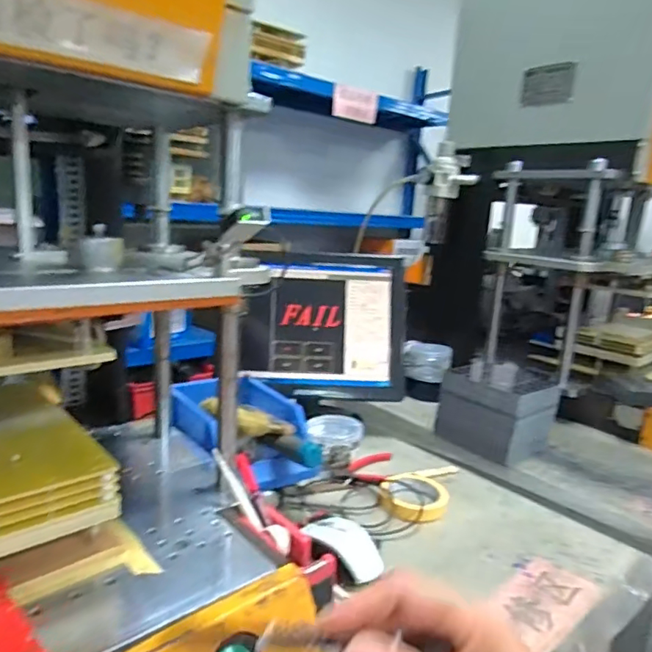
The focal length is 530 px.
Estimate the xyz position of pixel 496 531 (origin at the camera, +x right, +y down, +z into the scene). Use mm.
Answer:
(226, 273, 701)

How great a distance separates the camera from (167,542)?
524 mm

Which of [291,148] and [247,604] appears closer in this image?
[247,604]

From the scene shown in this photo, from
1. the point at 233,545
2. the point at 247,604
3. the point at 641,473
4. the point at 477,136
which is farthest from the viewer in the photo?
the point at 477,136

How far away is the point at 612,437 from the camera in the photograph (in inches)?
41.61

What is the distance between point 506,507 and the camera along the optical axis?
0.757m

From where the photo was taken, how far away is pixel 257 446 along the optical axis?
776 mm

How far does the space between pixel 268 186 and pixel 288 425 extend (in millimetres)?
2143

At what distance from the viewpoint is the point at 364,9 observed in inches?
98.43

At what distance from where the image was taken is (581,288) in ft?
3.400

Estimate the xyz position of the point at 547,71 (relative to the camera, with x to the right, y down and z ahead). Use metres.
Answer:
(0.451, -0.518, 1.077)

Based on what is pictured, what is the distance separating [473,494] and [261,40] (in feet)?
5.476

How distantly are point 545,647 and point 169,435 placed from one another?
0.538 metres

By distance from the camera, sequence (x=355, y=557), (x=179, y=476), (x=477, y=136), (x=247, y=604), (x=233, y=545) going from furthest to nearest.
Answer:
(x=477, y=136), (x=179, y=476), (x=355, y=557), (x=233, y=545), (x=247, y=604)

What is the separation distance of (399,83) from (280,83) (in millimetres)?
993

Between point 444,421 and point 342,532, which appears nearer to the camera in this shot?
point 342,532

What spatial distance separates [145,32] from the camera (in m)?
0.392

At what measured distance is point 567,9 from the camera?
40.04 inches

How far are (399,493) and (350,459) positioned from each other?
0.123 metres

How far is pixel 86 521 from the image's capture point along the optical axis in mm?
474

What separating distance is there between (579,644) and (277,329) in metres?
0.639

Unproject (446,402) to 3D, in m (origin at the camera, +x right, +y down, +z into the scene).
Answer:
(0.228, 0.146, 1.003)

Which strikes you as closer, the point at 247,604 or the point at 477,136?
the point at 247,604
